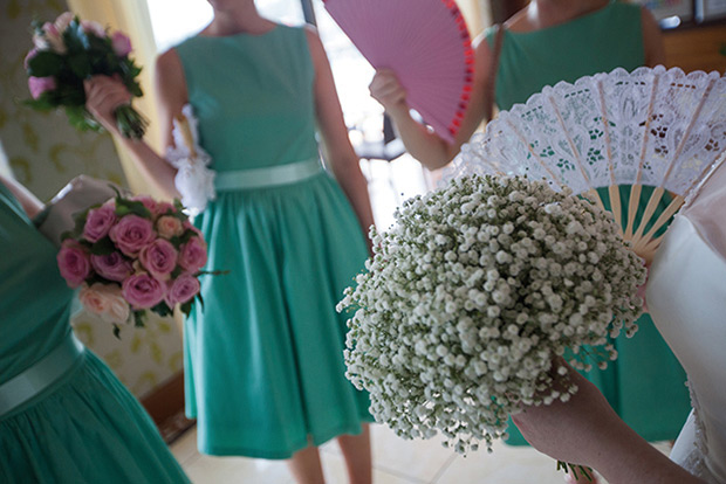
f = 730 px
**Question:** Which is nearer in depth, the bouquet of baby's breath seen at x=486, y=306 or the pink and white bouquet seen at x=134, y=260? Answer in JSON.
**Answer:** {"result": "bouquet of baby's breath"}

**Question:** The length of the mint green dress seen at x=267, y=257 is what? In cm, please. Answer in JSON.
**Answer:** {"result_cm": 81.4}

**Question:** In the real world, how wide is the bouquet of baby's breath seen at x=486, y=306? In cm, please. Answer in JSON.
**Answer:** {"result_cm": 24.5}

